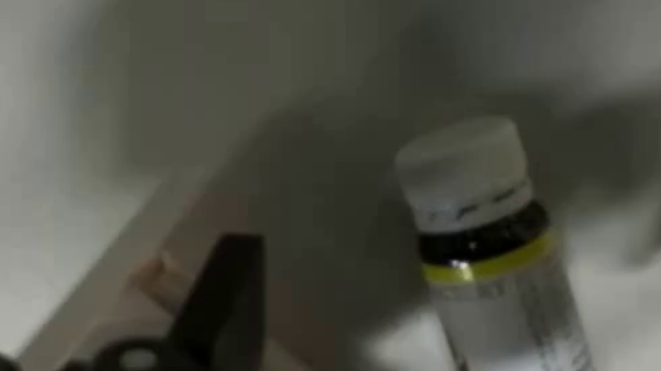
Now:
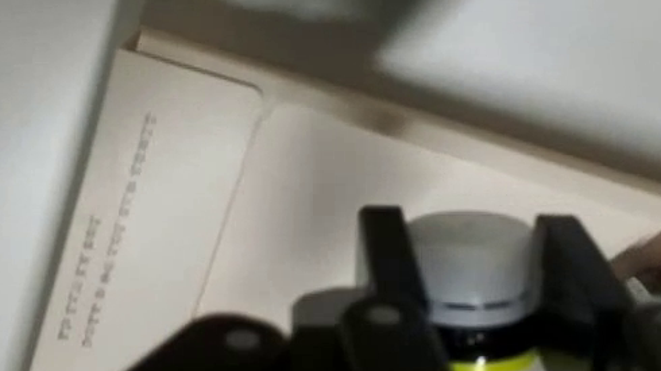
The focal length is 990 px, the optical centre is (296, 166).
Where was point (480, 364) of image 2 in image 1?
moved
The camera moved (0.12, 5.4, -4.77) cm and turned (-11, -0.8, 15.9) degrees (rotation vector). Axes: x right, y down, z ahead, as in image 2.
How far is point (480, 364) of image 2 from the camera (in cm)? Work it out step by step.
Same point in image 1: it moved, so can't triangulate
Depth ≈ 15.2 cm
